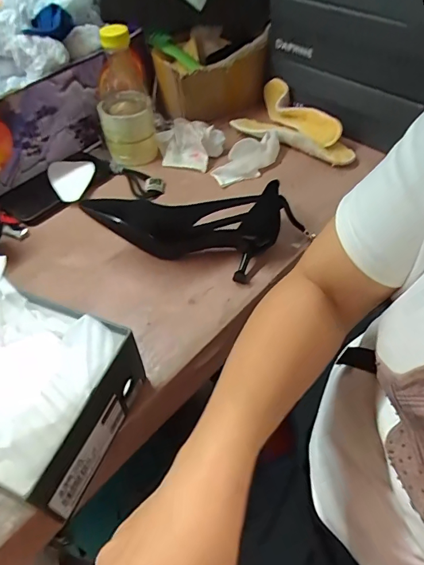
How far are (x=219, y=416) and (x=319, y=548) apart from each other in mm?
236

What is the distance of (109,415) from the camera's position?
38.7 centimetres

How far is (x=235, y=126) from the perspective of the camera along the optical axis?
0.76 meters

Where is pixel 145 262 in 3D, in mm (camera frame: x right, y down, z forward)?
(-89, -27, 565)

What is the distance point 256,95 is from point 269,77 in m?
0.04

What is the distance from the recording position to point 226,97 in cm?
76.3

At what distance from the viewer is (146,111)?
675 mm

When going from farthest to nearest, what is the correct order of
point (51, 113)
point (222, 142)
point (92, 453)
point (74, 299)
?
point (222, 142)
point (51, 113)
point (74, 299)
point (92, 453)

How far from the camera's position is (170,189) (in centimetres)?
68.3

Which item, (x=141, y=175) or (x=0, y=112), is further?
(x=141, y=175)

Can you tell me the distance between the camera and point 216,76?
71.7 centimetres

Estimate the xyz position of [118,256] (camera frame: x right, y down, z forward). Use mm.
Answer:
(-128, -36, 573)

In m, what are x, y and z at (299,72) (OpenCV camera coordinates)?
(0.155, -0.373, 0.744)

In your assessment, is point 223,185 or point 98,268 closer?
point 98,268

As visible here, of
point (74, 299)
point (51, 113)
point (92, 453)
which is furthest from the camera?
point (51, 113)

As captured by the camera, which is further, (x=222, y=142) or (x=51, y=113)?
(x=222, y=142)

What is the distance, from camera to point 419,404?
0.25 metres

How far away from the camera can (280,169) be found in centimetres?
70.7

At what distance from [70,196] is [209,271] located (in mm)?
303

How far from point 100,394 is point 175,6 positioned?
715mm

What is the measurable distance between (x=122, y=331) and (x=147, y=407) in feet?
0.33

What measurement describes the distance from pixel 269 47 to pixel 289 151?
209 millimetres

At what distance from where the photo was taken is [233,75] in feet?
2.42
